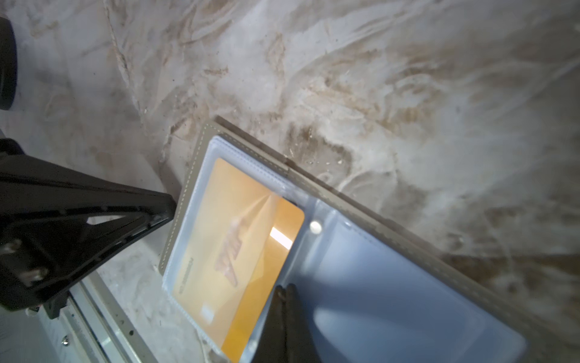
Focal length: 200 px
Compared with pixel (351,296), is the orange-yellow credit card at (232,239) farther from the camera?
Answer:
yes
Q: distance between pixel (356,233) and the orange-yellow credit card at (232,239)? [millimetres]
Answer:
60mm
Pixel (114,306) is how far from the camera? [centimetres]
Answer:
18.3cm
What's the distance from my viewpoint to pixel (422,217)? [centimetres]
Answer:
7.6cm
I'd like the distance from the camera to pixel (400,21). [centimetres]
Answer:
7.6cm
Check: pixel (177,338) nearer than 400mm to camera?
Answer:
yes
